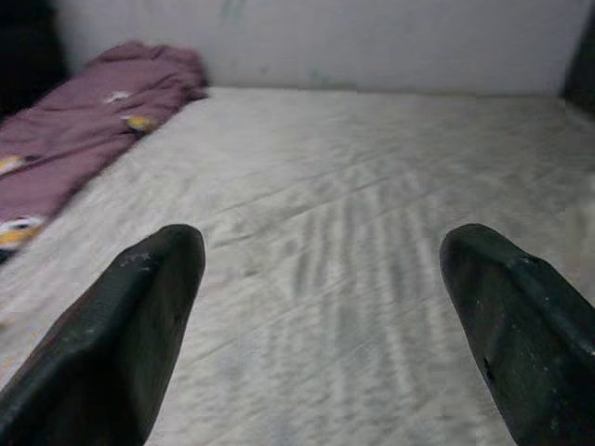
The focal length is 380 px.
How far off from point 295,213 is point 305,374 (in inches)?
13.03

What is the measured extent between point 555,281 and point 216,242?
598 mm

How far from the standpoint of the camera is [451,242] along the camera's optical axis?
0.309 ft

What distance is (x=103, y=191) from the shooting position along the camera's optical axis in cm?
77.4

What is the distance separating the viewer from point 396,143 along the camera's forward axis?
3.136 ft

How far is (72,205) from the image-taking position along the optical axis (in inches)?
28.78

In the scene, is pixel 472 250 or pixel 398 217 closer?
pixel 472 250

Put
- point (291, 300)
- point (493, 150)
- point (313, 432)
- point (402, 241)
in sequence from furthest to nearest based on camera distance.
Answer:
point (493, 150)
point (402, 241)
point (291, 300)
point (313, 432)

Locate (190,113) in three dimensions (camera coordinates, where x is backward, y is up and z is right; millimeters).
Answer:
(-1133, 320, -326)

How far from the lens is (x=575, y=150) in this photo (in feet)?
3.06

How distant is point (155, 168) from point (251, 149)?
0.740ft

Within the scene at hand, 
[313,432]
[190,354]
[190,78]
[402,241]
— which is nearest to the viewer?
[313,432]

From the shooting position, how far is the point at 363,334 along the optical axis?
479 millimetres

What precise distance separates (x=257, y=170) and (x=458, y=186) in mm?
427

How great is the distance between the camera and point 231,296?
21.13 inches

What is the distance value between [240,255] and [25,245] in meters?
0.36

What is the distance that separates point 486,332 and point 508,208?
74.0 centimetres

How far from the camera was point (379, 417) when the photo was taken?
39.4 cm

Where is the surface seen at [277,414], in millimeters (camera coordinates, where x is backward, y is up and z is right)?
(-398, -201, -24)

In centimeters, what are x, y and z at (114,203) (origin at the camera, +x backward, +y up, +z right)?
(-73.7, 3.4, -35.7)

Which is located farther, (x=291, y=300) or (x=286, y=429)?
(x=291, y=300)

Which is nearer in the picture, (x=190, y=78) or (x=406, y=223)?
(x=406, y=223)

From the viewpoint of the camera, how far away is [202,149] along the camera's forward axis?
931mm
